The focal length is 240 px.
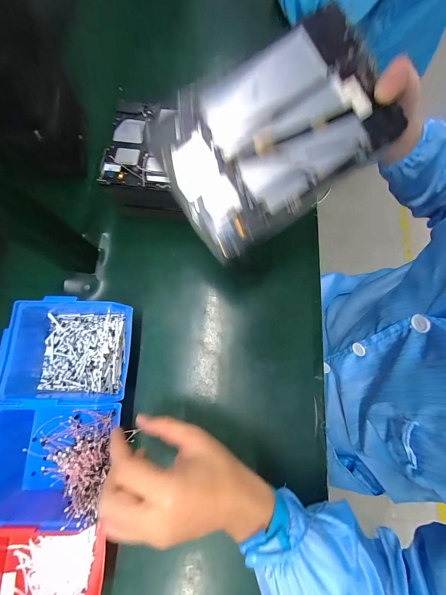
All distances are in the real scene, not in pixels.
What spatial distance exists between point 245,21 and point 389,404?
79.8 cm

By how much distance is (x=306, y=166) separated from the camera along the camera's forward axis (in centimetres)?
24.9

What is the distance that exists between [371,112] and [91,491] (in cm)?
48.8

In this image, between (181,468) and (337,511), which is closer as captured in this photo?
(181,468)

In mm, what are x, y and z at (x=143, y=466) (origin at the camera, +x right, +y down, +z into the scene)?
(-65, 141, 194)

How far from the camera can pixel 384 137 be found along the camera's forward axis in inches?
9.95

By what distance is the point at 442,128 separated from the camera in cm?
30.9

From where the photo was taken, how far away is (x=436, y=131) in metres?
0.311

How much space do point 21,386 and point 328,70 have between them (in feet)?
1.688

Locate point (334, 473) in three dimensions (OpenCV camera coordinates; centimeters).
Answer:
(20.8, 32.8, 41.7)

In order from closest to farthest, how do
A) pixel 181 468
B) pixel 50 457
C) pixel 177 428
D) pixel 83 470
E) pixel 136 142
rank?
pixel 181 468, pixel 177 428, pixel 83 470, pixel 50 457, pixel 136 142

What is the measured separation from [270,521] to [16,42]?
2.451 feet

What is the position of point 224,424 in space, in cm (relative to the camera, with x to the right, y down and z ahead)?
(0.4, 18.8, 34.1)

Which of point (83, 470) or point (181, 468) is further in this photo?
point (83, 470)

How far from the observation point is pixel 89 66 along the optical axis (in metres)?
0.659

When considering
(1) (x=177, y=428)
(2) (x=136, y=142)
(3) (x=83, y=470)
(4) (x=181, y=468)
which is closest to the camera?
(4) (x=181, y=468)

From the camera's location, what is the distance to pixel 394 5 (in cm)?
49.5

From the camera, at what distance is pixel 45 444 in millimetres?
310

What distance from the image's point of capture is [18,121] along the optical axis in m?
0.338

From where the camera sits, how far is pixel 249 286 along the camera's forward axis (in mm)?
367

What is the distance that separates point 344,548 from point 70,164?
1.996 feet

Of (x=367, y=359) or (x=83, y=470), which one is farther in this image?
(x=367, y=359)

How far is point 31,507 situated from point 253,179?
17.35 inches
